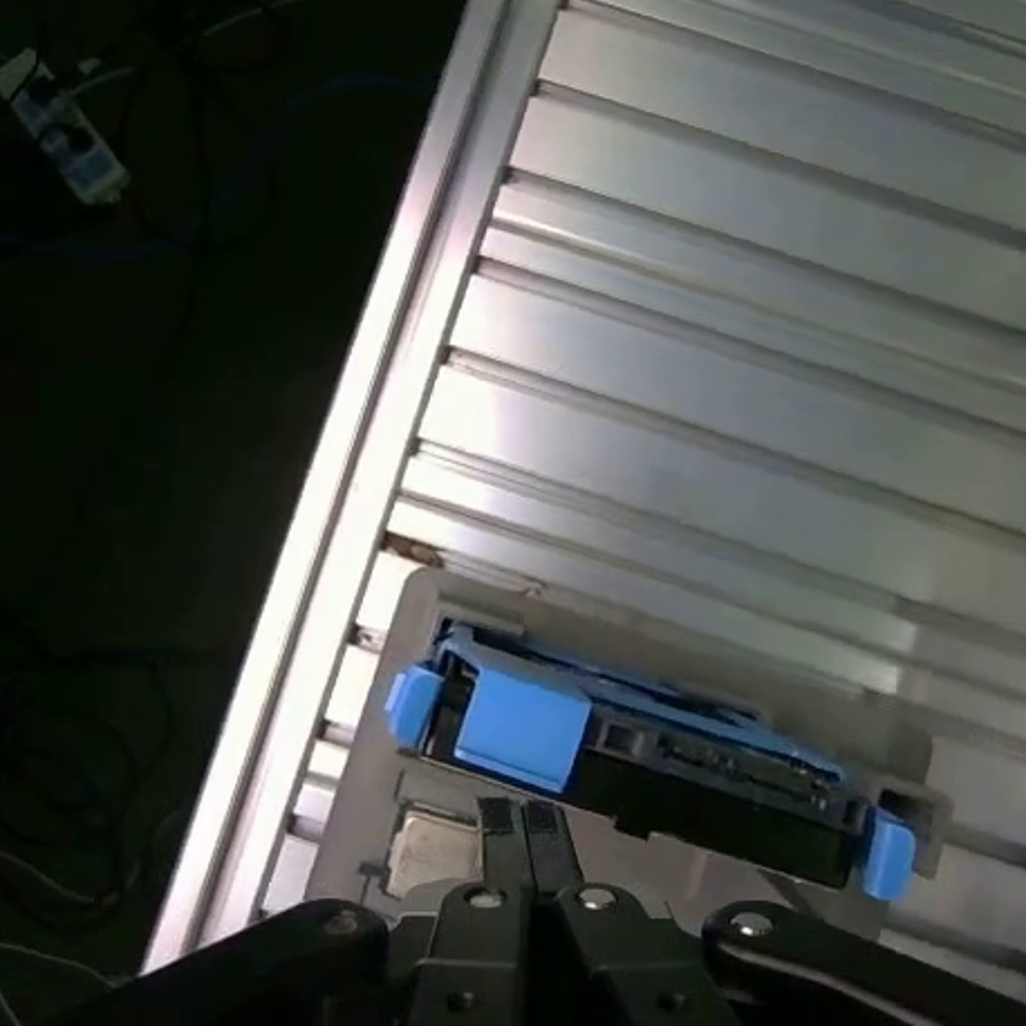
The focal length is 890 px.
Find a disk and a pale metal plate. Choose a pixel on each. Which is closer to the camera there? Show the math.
Disk: pixel (646, 765), depth ≈ 20.0 cm
Pale metal plate: pixel (446, 605), depth ≈ 34.6 cm
Depths: 20.0 < 34.6
Closer to the camera: disk
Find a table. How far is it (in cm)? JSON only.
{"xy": [825, 287], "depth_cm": 36.2}
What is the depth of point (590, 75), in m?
0.368
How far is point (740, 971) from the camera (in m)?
0.102
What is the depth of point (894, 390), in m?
0.360
